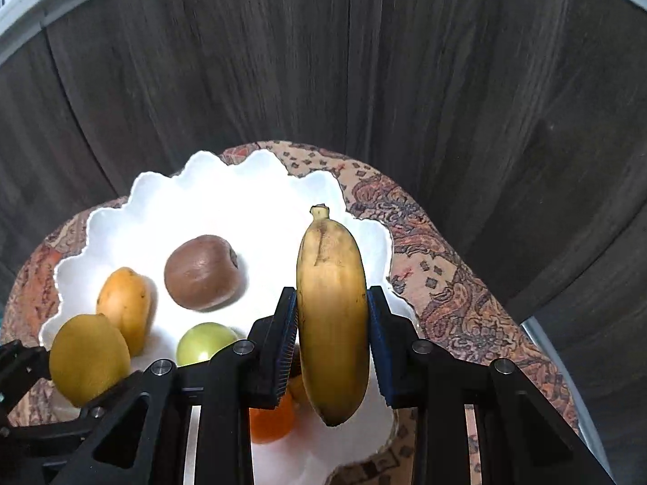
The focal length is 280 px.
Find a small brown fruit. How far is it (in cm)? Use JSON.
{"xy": [202, 276], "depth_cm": 17.6}
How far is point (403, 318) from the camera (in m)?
0.093
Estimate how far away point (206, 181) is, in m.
0.235
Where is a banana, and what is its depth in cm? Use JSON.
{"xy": [330, 272], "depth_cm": 10.8}
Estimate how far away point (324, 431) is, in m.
0.134
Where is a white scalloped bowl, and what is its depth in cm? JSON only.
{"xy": [253, 204], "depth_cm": 23.6}
